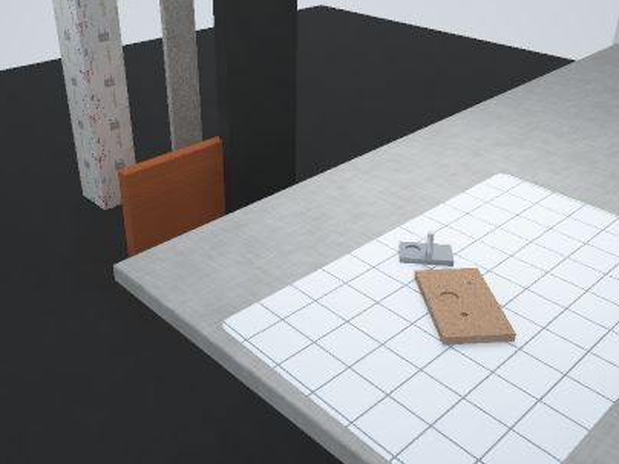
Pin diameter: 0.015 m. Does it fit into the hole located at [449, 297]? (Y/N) Y
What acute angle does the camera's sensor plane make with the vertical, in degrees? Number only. 31
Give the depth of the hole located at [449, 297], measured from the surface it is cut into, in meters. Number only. 0.003
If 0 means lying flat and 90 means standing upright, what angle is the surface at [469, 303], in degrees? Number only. 0
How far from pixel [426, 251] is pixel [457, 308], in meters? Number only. 0.131
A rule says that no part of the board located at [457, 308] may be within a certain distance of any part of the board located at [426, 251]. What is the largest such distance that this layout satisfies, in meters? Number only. 0.023
